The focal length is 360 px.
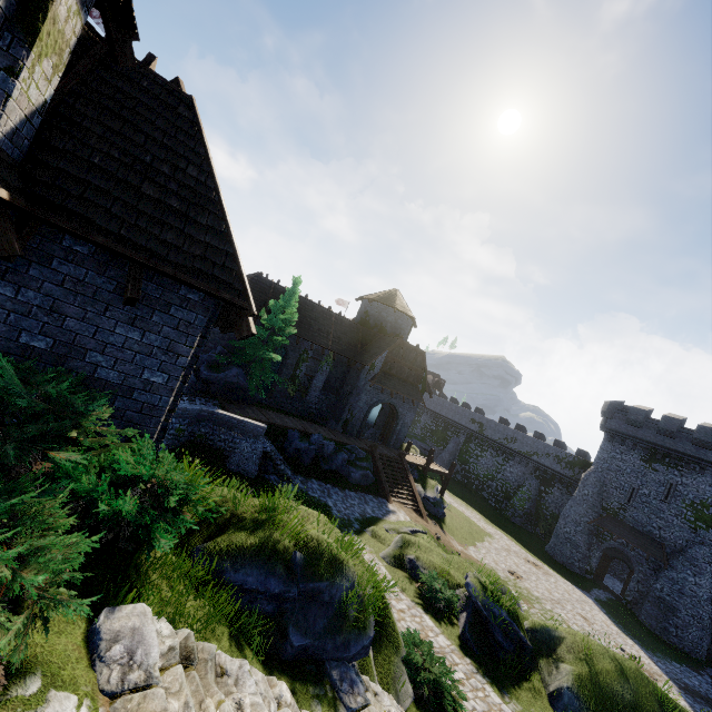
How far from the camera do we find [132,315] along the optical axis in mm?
5574

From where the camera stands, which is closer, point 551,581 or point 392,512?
point 392,512

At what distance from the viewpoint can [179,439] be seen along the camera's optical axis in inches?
659

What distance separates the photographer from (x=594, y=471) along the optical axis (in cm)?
3612

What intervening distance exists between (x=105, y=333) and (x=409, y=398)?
27824 mm

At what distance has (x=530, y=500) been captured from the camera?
42562mm

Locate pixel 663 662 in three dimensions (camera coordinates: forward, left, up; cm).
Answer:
(2336, -2018, -2011)

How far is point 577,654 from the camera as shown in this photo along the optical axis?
12.0 meters

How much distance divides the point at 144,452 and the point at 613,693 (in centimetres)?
1547

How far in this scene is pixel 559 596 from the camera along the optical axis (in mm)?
25906

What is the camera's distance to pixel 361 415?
96.8 ft

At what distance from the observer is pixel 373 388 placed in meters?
29.6

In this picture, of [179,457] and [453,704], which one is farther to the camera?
[179,457]

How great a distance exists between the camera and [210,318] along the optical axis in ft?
21.8

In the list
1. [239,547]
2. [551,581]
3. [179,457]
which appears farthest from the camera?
[551,581]

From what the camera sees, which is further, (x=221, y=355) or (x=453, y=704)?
(x=221, y=355)

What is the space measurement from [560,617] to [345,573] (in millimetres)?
23851

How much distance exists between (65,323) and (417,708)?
35.5 feet

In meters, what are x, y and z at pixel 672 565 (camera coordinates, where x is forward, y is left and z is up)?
(29.22, -25.98, -17.21)

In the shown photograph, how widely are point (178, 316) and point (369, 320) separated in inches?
1100

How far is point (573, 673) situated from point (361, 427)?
1985 centimetres

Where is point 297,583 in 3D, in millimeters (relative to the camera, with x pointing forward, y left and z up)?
(6590, 1081, -4211)

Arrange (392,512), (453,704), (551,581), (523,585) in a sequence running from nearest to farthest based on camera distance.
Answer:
1. (453,704)
2. (392,512)
3. (523,585)
4. (551,581)
